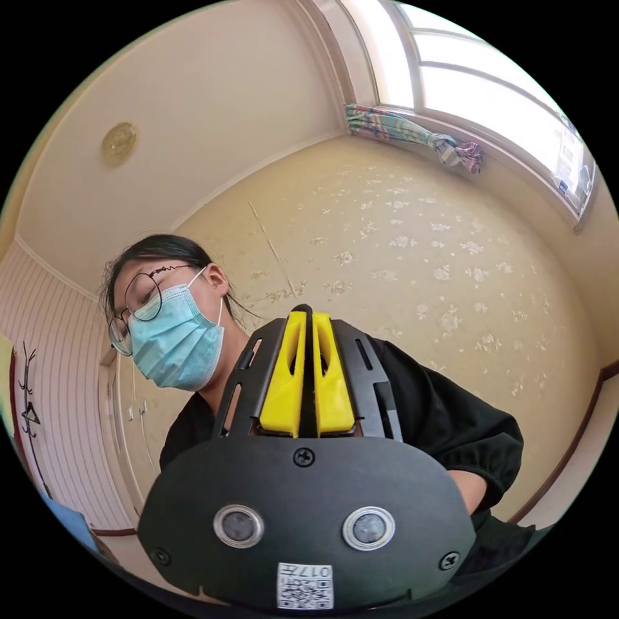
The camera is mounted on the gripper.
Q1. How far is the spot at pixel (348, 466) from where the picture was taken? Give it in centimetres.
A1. 4.3 cm.

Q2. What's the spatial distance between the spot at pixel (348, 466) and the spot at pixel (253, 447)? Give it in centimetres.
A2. About 3.1 cm, straight-line.

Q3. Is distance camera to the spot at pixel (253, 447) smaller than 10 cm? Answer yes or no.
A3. yes

